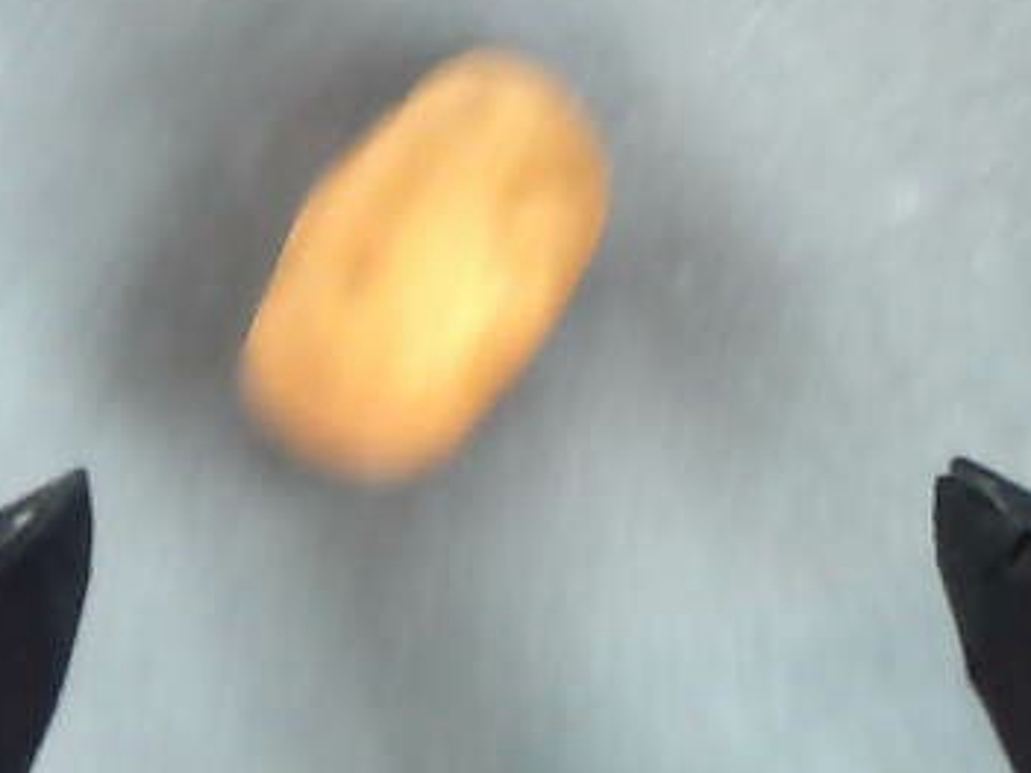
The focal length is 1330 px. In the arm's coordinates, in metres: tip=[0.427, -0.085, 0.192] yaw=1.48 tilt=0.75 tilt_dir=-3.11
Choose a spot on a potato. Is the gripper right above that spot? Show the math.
Potato: pixel (433, 263)
Spot straight below the gripper: (617, 658)
Error right in the image ≈ -0.032 m
Error up in the image ≈ 0.074 m
Image right, in the arm's axes = (cos(yaw), sin(yaw)) = (cos(1.48), sin(1.48)) = (0.091, 0.996)
Image up, in the arm's axes = (-sin(yaw), cos(yaw)) = (-0.996, 0.091)
Move = error right · image right + error up · image up = -0.032 · (0.091, 0.996) + 0.074 · (-0.996, 0.091) = (-0.077, -0.025) m
New position = tip + move = (0.427, -0.085) + (-0.077, -0.025) = (0.350, -0.110) m
Distance to move = √((-0.077)² + (-0.025)²) = 0.081 m
Lined up (within 0.02 m)? 0.081 ≥ 0.02, so no
